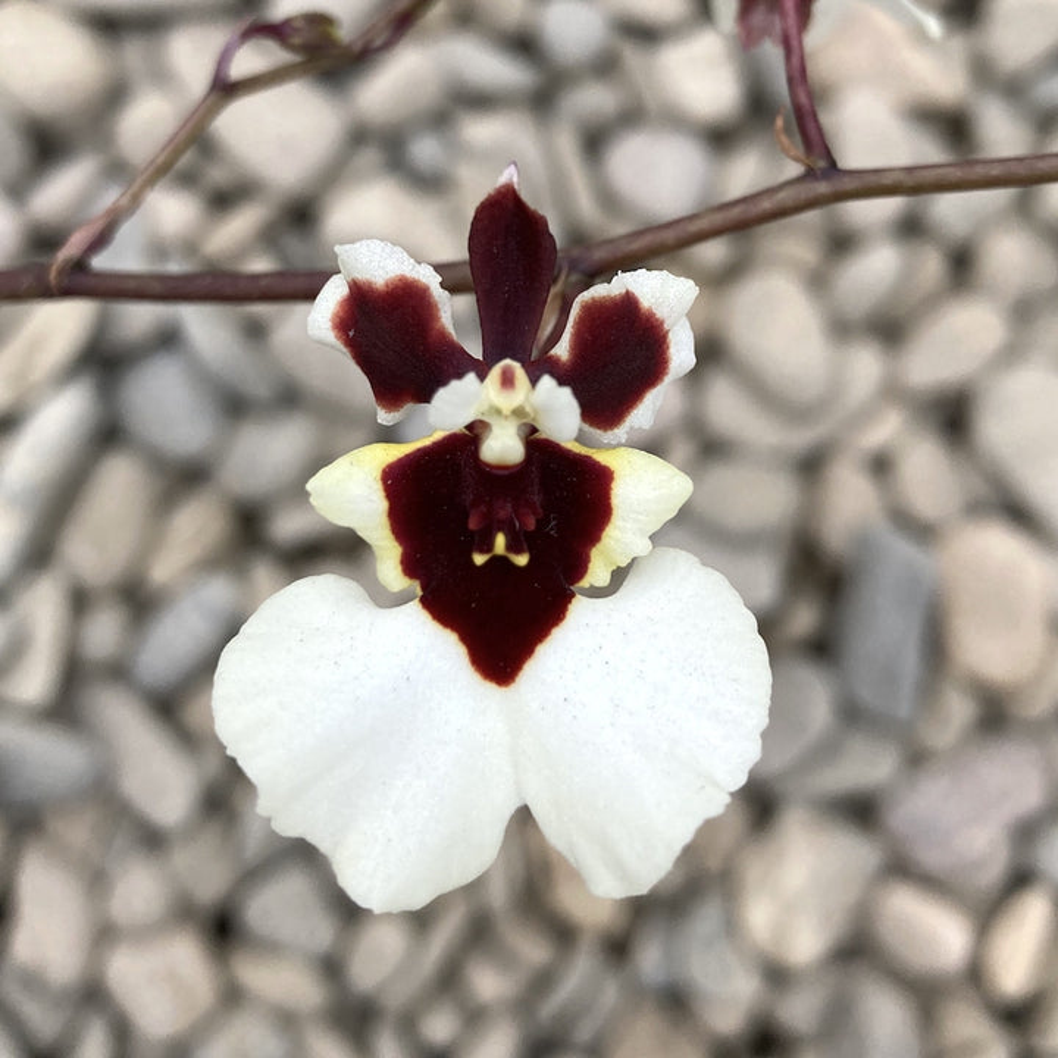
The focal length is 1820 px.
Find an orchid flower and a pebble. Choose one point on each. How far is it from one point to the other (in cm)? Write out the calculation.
Orchid flower: at (501, 591), depth: about 10.6 cm
Pebble: at (885, 623), depth: about 18.0 cm
Offset across the image: about 3.7 cm
Depth offset = 18.0 - 10.6 = 7.4 cm
Distance = sqrt(offset across the image^2 + depth offset^2) = sqrt(3.7^2 + 7.4^2) = 8.3 cm
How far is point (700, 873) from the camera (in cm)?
18.2
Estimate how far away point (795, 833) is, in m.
0.179
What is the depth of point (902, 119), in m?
0.193
